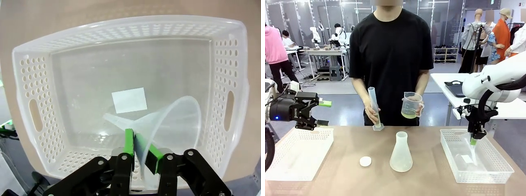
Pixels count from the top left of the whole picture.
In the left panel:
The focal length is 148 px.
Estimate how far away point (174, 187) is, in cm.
7.8
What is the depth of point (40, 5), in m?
0.20
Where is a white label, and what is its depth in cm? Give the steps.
Location: (129, 101)
Opposite edges: (114, 103), (145, 98)
Size in pixels = sqrt((145 - 114)**2 + (103 - 98)**2) = 31 px
Physical size ~ 5.1 cm
Distance = focal length * physical size / size in pixels = 148 * 5.1 / 31 = 24.3 cm
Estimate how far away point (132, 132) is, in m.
0.15
